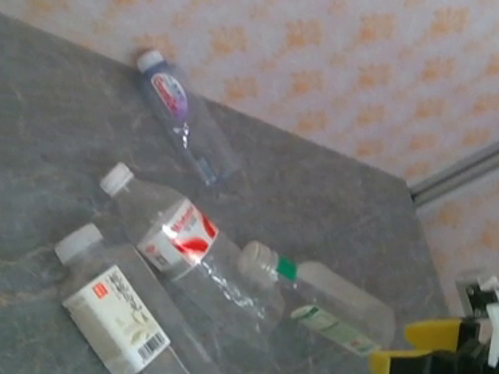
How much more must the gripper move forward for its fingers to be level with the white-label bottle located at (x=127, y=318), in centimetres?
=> 24.8 cm
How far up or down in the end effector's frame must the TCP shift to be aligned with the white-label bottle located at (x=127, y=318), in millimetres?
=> 259 mm down
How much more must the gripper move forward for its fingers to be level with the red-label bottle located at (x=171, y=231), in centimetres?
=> 33.4 cm
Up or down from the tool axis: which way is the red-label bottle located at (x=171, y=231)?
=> down
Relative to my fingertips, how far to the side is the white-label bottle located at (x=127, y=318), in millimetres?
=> 96 mm to the left
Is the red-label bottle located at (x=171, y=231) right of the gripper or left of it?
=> left
